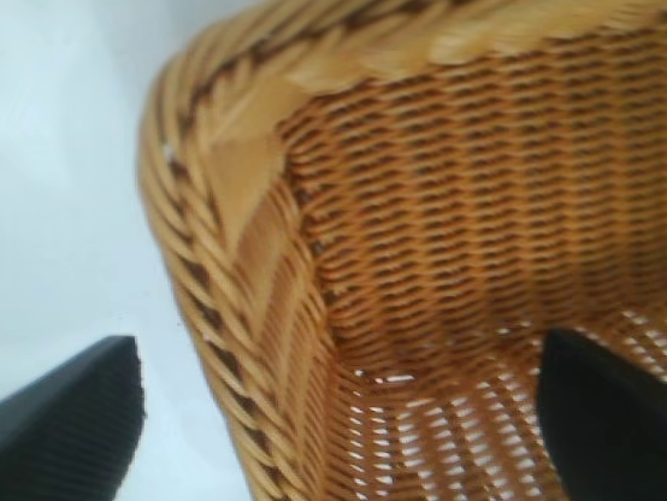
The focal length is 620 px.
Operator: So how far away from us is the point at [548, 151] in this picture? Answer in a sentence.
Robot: The point at [548, 151] is at a depth of 23.1 centimetres.
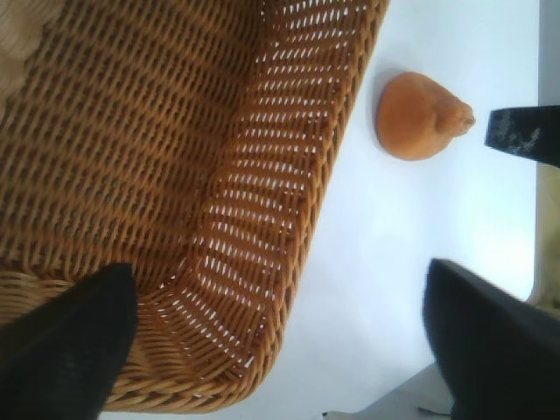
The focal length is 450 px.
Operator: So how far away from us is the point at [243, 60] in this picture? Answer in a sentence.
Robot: The point at [243, 60] is at a depth of 30.5 centimetres.
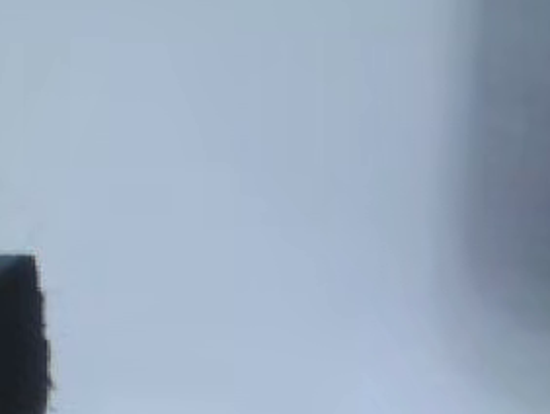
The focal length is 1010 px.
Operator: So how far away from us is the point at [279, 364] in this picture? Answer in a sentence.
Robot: The point at [279, 364] is at a depth of 29.1 centimetres.
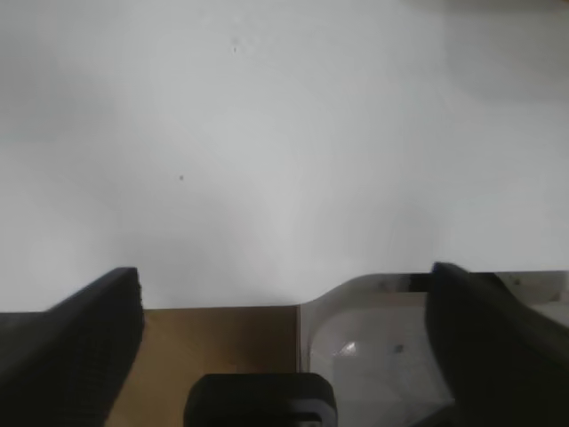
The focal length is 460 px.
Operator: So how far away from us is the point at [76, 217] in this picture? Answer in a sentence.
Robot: The point at [76, 217] is at a depth of 31.1 centimetres.
